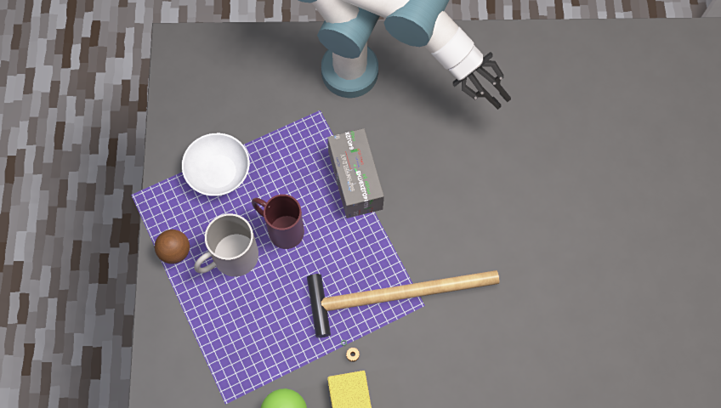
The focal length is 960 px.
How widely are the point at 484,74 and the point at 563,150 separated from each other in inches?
10.04

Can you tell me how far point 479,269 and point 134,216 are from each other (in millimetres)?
1271

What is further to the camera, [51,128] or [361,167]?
[51,128]

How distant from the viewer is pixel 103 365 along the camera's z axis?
254.0 cm

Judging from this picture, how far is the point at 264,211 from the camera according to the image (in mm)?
1651

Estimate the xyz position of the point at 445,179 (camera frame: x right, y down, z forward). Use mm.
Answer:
(160, -45, 1795)

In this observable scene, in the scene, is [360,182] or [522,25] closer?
[360,182]

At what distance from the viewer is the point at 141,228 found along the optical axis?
1756 mm

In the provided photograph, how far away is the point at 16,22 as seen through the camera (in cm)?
288.4

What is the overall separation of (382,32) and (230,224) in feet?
1.663

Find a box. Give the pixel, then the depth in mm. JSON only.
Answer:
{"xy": [355, 173], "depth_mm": 1719}

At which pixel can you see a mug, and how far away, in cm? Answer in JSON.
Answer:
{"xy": [229, 243], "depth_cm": 174.4}

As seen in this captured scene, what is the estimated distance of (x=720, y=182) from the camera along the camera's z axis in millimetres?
1800

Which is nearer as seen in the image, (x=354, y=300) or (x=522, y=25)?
(x=354, y=300)

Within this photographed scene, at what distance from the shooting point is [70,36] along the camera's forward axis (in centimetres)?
286.9

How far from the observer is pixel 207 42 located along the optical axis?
1.887 metres

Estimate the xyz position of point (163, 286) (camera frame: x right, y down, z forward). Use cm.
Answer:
(-35.4, 14.9, 172.0)

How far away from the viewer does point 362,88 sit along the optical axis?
1.822 meters

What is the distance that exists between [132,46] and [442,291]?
155.6 centimetres
